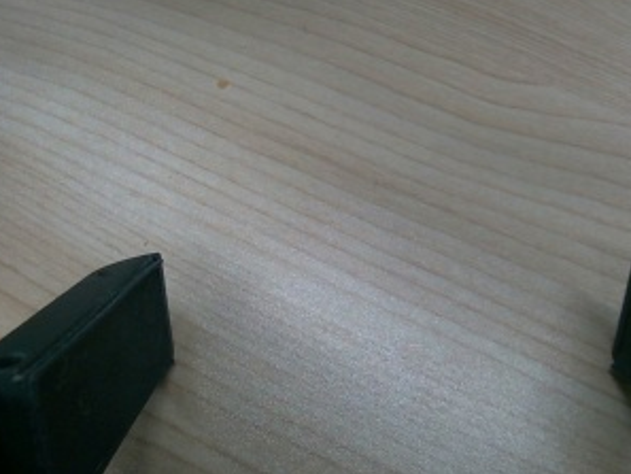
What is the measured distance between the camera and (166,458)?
90 millimetres

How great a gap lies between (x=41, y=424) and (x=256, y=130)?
87 mm

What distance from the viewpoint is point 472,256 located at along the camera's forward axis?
10.4 centimetres

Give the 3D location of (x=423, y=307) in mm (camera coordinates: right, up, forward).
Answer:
(24, -15, 99)

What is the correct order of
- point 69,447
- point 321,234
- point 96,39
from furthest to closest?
point 96,39, point 321,234, point 69,447

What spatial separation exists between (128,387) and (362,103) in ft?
0.298

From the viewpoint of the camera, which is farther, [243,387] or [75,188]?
[75,188]

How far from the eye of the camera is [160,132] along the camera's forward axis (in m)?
0.127

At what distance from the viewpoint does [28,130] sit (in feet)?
0.429

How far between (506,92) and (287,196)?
68 mm

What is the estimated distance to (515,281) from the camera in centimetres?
10.0

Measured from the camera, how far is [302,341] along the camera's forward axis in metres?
0.098

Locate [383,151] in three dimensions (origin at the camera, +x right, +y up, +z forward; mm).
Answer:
(18, 22, 119)

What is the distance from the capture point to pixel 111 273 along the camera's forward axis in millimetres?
78

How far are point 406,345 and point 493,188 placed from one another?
46 mm

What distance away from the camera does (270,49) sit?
13.8 centimetres

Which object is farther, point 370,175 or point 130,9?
point 130,9

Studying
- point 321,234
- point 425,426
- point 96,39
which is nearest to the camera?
point 425,426

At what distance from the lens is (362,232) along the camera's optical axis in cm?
10.9

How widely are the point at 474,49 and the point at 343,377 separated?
0.101 m

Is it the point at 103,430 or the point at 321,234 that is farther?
the point at 321,234

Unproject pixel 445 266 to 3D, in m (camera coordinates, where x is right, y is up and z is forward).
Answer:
(0.030, -0.007, 0.103)
